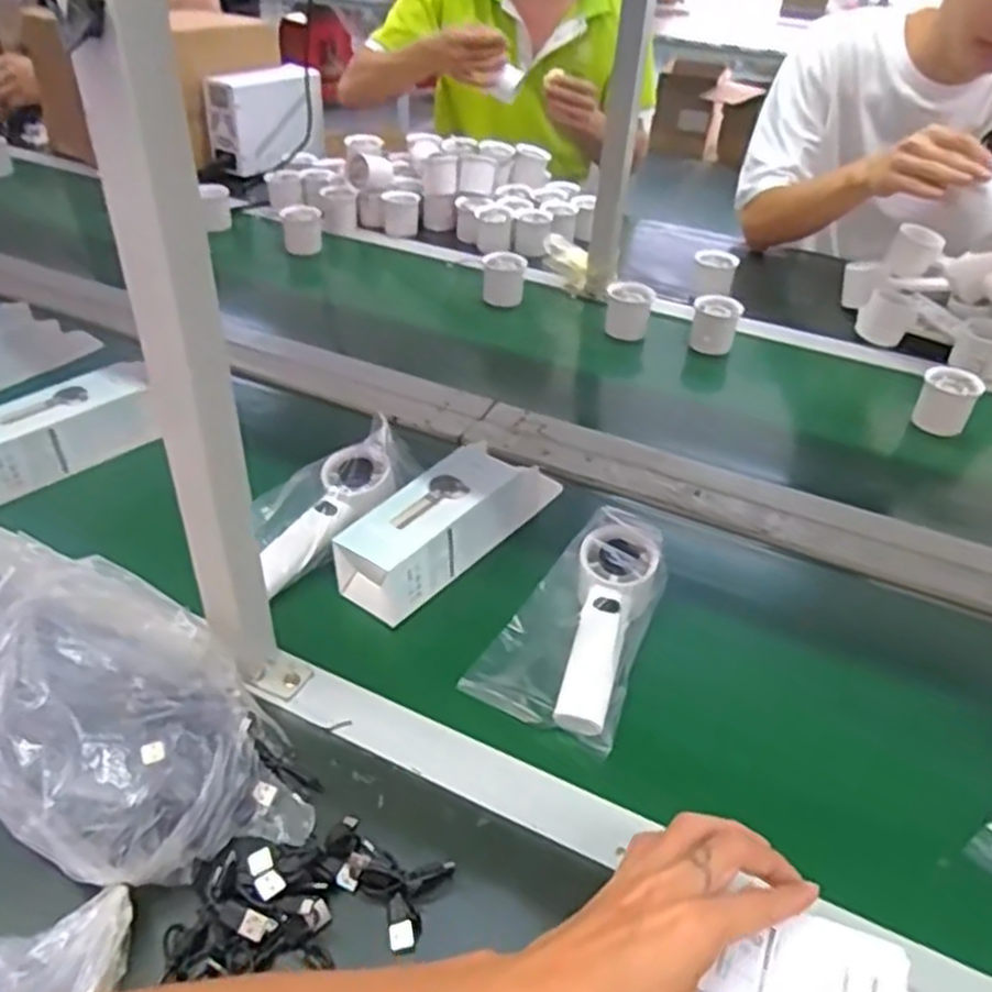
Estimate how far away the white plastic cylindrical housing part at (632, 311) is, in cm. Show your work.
Edges: (629, 281), (629, 342)
Actual size ≈ 7.8 cm
Size in pixels = 342 − 281 = 61 px
Focal length ≈ 820 px
Distance = focal length × actual size / size in pixels = 820 × 7.8 / 61 = 104.9 cm
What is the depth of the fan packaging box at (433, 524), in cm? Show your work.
Edges: (359, 607), (535, 467)
Actual size ≈ 18.7 cm
Size in pixels = √((535 − 359)² + (607 − 467)²) = 225 px
Distance = focal length × actual size / size in pixels = 820 × 18.7 / 225 = 68.2 cm
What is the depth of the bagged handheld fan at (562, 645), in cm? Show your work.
Edges: (616, 507), (528, 725)
Actual size ≈ 17.2 cm
Size in pixels = √((616 − 528)² + (725 − 507)²) = 235 px
Distance = focal length × actual size / size in pixels = 820 × 17.2 / 235 = 60.0 cm
